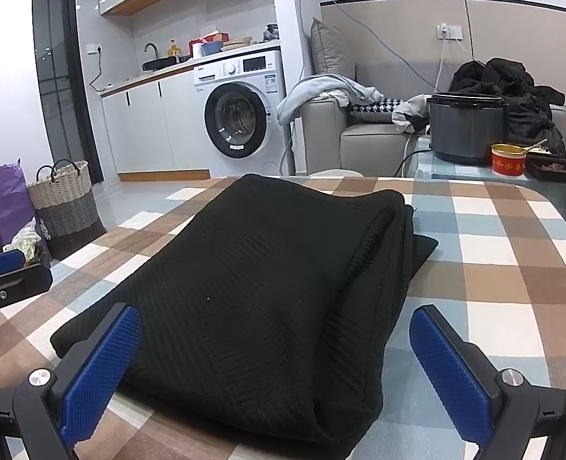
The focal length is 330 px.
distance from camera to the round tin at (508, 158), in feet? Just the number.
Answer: 2.7
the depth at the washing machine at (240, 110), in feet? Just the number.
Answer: 7.2
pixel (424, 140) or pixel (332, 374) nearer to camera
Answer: pixel (332, 374)
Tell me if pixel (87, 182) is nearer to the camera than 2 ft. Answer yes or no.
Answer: No.
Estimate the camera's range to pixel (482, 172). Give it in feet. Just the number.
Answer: 2.9
